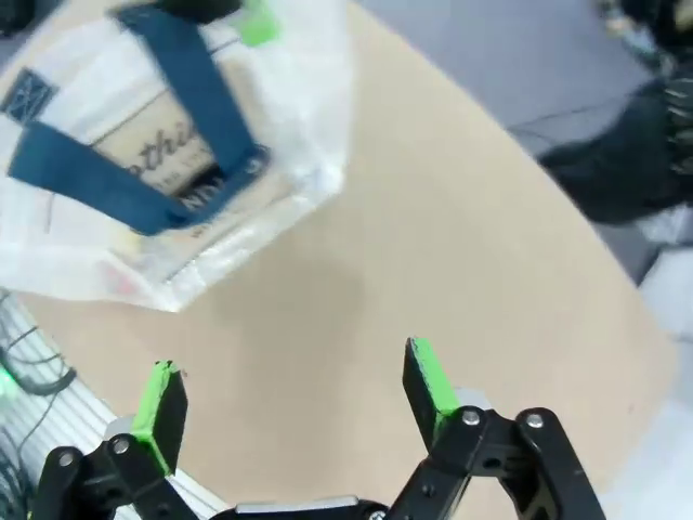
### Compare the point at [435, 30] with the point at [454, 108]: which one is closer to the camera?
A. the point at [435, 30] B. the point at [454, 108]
B

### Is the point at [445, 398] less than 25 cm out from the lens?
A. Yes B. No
A

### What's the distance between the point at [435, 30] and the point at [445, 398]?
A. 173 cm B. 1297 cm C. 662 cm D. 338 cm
A

